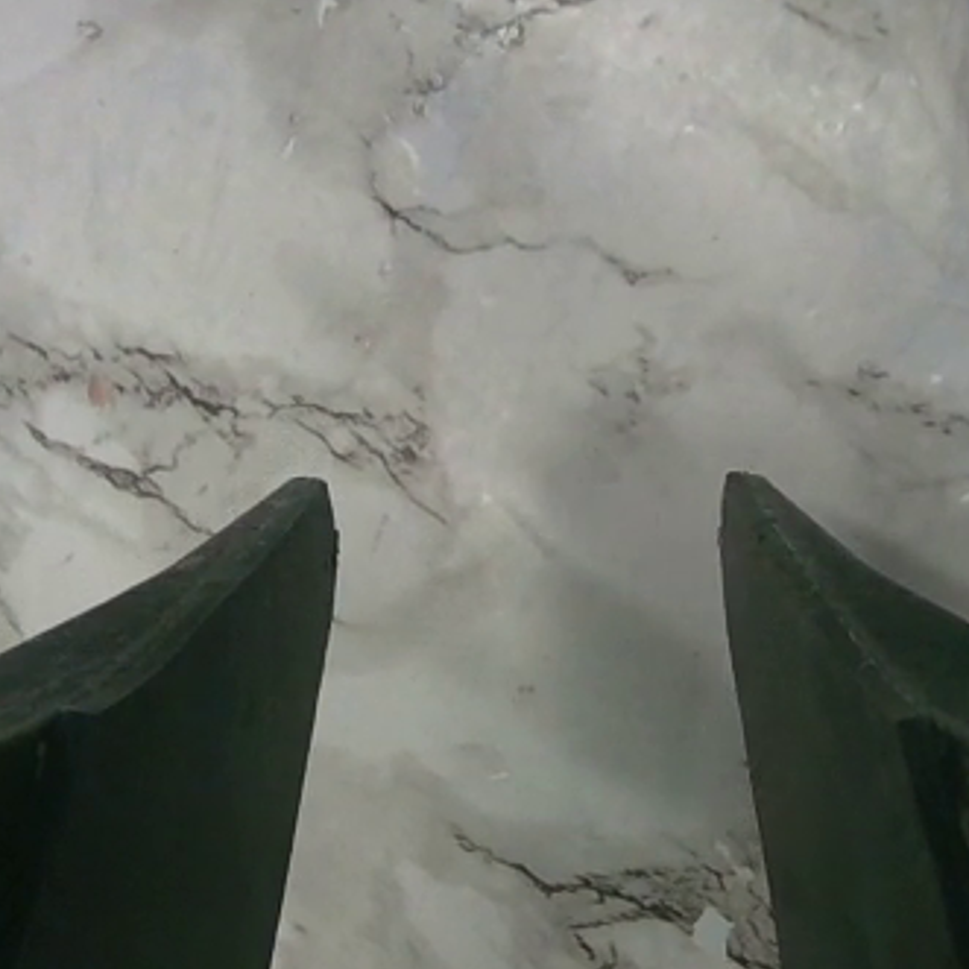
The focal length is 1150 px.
> Which side, left or right, should the arm veer to deliberately nudge the marble @ (200, 77)?
[a] right
[b] left
[b]
> To grab the marble @ (200, 77), should the gripper head right or left in the camera's view?
[a] right
[b] left
[b]
